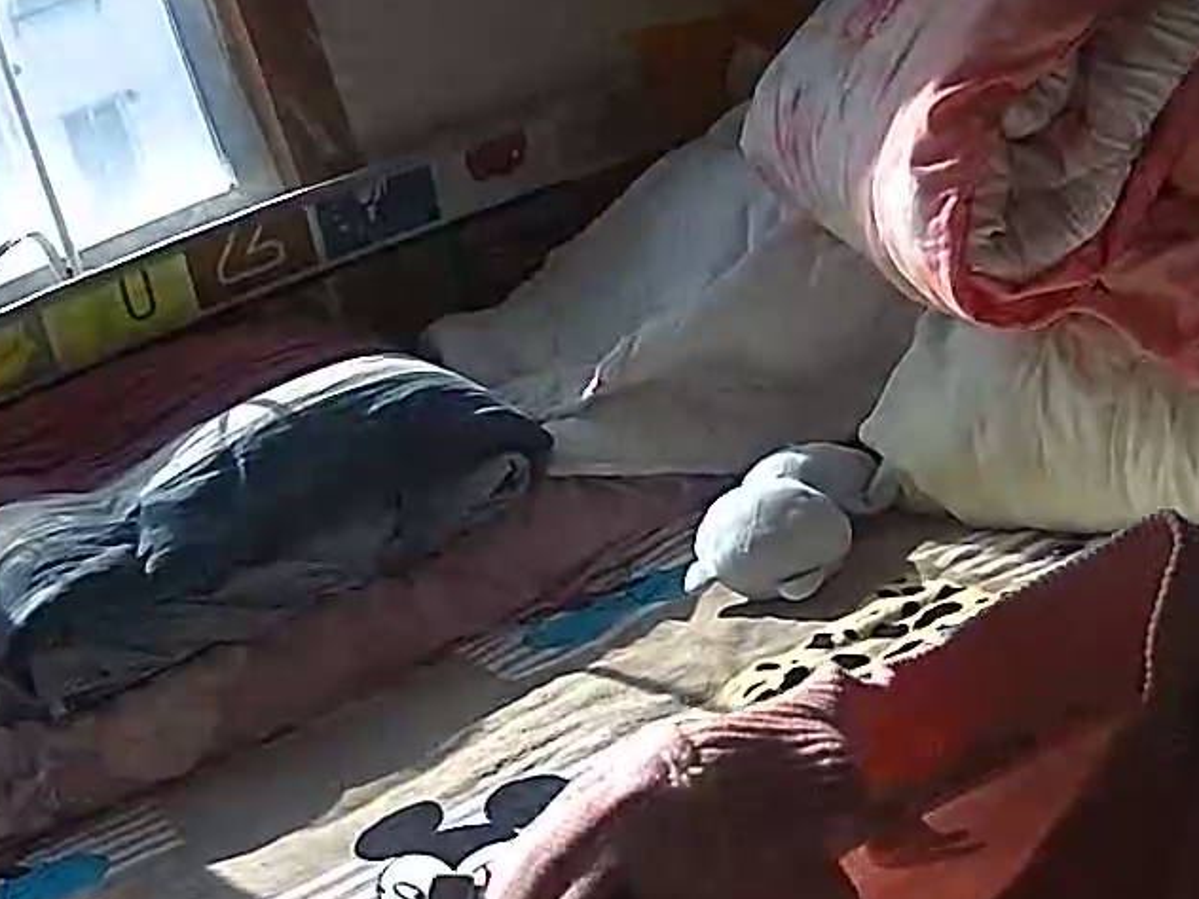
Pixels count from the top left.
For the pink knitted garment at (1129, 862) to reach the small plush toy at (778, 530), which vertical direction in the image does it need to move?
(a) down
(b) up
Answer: b
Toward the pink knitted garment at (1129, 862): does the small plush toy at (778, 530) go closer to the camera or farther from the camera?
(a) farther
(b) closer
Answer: b
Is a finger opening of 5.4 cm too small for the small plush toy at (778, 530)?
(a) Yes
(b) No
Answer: a
